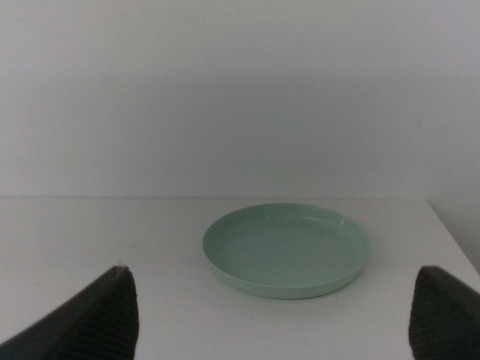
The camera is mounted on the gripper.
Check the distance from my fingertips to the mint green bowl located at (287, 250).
40.5 cm
